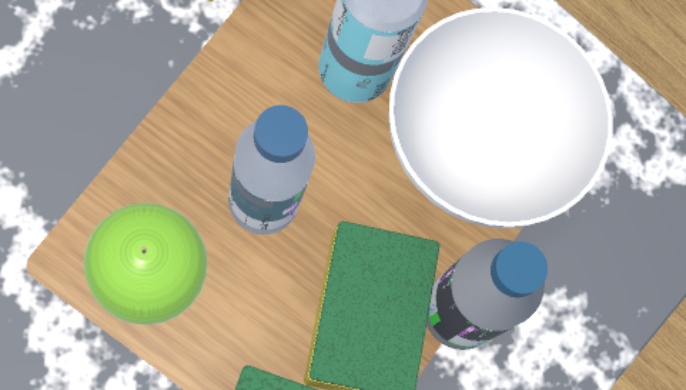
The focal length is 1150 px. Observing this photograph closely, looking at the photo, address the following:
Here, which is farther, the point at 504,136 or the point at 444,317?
the point at 504,136

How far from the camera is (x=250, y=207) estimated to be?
0.728 meters

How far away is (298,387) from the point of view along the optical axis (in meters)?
0.726

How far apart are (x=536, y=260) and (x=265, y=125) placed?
171mm

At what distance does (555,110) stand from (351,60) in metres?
0.163

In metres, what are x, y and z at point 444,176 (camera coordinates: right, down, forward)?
(0.071, -0.013, 0.808)

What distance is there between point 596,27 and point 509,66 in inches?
45.60

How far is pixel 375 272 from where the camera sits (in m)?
0.747

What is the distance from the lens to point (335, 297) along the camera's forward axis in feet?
2.426

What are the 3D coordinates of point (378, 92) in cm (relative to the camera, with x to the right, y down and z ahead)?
(2.5, -7.1, 80.6)

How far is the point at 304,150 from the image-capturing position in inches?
26.39

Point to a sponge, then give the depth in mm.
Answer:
(372,313), 740 mm

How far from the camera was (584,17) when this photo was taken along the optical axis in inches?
75.84

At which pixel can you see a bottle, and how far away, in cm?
[271, 170], 66.6 cm

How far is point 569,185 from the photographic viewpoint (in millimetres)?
787

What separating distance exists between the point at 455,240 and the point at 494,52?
0.136m

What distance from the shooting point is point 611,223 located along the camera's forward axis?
82.3 cm
